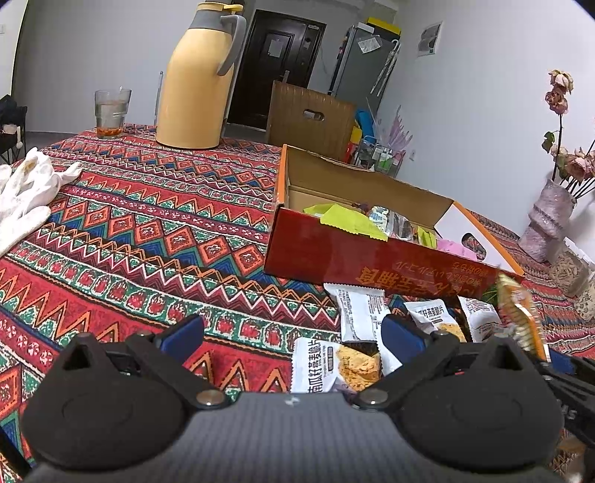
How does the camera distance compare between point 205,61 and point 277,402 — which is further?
point 205,61

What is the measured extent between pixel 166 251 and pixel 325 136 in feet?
3.460

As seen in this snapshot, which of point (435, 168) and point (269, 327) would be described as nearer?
point (269, 327)

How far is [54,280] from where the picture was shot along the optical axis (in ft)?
0.548

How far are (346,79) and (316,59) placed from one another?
1864 mm

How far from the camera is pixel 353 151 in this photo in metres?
2.133

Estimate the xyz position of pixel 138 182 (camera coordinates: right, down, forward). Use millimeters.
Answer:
(-215, -91, 336)

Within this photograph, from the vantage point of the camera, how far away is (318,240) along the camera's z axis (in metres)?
0.231

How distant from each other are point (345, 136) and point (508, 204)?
2.572 feet

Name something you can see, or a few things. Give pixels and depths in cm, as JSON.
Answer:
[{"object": "small white foil snack packet", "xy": [319, 365], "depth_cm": 16.7}]

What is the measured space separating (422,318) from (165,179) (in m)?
0.372

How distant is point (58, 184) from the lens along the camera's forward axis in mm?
247

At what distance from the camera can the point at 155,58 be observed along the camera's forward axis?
1.971 m

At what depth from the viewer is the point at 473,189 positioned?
1146 mm

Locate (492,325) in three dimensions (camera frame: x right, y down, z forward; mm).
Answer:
(211, 82, 232)

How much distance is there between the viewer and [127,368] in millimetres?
80

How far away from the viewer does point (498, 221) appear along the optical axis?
3.106 ft
